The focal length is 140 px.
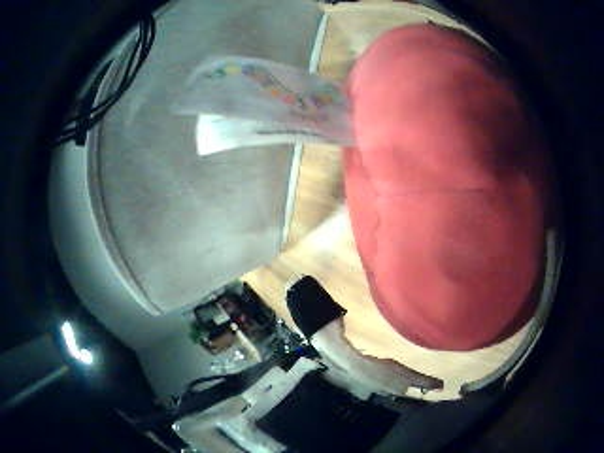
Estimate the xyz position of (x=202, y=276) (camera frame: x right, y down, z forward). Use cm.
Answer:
(-8.3, 4.6, 10.2)

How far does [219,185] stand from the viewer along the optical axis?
0.285 feet

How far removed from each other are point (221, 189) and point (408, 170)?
10.1 cm

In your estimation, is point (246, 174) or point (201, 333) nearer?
point (246, 174)

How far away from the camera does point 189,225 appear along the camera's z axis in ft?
0.262

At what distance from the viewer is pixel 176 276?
8.1 cm

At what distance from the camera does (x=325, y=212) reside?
0.132m

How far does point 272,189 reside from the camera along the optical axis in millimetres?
127

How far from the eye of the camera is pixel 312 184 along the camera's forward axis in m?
0.133

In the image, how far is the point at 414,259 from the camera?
0.023m

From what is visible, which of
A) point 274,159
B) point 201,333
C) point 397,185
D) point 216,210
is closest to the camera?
point 397,185

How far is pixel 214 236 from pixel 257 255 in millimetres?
60

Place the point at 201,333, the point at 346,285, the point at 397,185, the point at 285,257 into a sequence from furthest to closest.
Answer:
1. the point at 201,333
2. the point at 285,257
3. the point at 346,285
4. the point at 397,185

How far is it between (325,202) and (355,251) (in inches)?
2.07

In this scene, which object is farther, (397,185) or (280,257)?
(280,257)

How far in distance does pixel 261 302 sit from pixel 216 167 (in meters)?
2.589

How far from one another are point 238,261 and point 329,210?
0.100 m

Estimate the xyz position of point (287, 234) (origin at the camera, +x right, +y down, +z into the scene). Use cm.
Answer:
(-1.5, 1.5, 17.2)

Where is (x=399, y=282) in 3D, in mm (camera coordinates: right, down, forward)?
(23, 14, 27)

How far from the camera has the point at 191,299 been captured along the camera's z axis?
0.099m

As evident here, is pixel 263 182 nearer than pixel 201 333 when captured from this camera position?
Yes

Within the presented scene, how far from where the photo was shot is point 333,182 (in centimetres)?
11.9

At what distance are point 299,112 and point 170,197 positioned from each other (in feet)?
0.275
